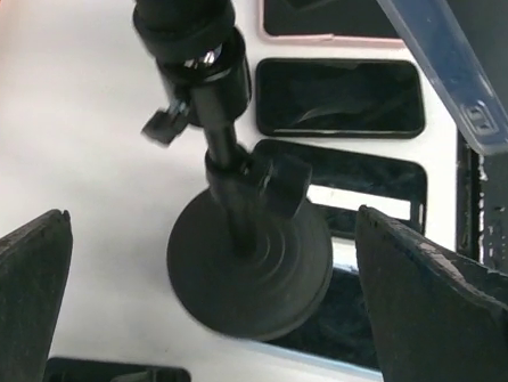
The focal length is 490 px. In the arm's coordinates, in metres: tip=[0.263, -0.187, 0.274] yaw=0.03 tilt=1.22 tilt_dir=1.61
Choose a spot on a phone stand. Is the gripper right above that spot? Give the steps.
Phone stand: at (248, 248)
Where the gripper would land: (224, 277)
Gap right in the picture: about 0.016 m
Gap up in the picture: about 0.019 m
Picture right, in the arm's axes = (cos(yaw), sin(yaw)) = (cos(0.03), sin(0.03)) = (1.000, 0.030)
Picture up, in the arm's axes = (-sin(yaw), cos(yaw)) = (-0.030, 1.000)
Move = gap right * picture right + gap up * picture up = 0.016 * (1.000, 0.030) + 0.019 * (-0.030, 1.000) = (0.015, 0.019) m
New position = tip + move = (0.263, -0.187) + (0.015, 0.019) = (0.278, -0.168) m
Length of the move = sqrt(0.015^2 + 0.019^2) = 0.024 m
Lined up (within 0.02 m)? 0.024 >= 0.02, so no
